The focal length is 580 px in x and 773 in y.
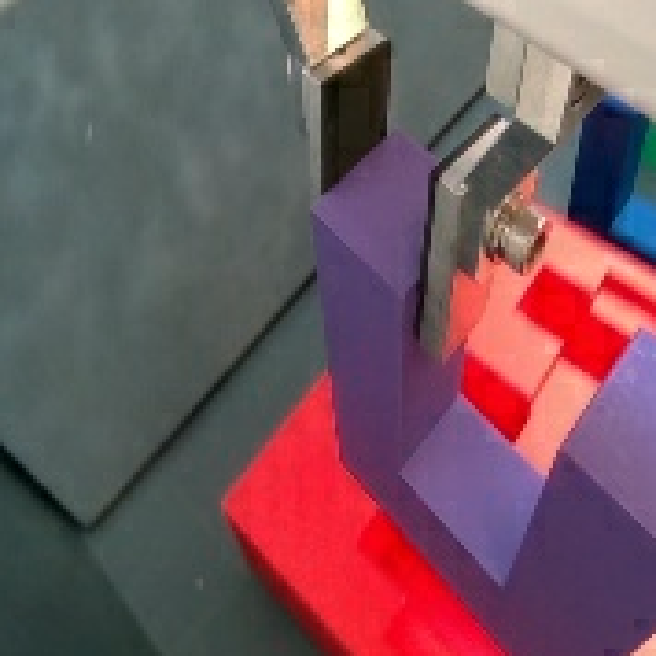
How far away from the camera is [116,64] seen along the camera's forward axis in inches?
14.74

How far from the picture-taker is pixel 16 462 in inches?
14.13

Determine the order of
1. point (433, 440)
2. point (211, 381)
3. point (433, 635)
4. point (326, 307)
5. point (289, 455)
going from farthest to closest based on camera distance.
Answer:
point (211, 381)
point (289, 455)
point (433, 635)
point (433, 440)
point (326, 307)

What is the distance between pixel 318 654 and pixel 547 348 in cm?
17.2

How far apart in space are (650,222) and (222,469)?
0.297 metres

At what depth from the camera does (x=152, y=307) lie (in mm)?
373

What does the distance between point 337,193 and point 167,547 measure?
0.795ft

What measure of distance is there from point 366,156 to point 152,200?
0.822 ft

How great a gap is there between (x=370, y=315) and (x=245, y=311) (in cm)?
25.5

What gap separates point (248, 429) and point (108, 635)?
0.128 meters

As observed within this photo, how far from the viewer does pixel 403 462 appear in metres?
0.196

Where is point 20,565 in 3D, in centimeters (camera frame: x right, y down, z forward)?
(-13.8, 8.0, 25.9)

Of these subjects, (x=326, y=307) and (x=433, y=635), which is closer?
(x=326, y=307)

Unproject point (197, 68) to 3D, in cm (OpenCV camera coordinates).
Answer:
(-8.6, -12.9, 39.8)

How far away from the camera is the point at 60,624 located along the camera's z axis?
0.814 feet

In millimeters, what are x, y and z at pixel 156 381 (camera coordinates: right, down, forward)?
(-108, 26, 372)

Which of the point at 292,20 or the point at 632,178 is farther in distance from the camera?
the point at 632,178

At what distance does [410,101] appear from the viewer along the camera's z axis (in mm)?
474

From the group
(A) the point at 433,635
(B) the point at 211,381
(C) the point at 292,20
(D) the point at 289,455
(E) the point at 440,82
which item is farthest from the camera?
(E) the point at 440,82

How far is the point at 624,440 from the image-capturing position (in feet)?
0.381

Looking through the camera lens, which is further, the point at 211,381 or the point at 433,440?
the point at 211,381

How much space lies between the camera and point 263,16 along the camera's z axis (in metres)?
0.421

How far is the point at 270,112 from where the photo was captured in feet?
1.375
